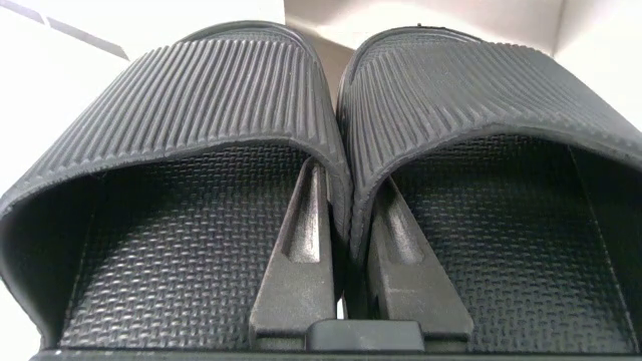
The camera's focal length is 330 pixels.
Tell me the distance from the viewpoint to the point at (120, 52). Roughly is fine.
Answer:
734 mm
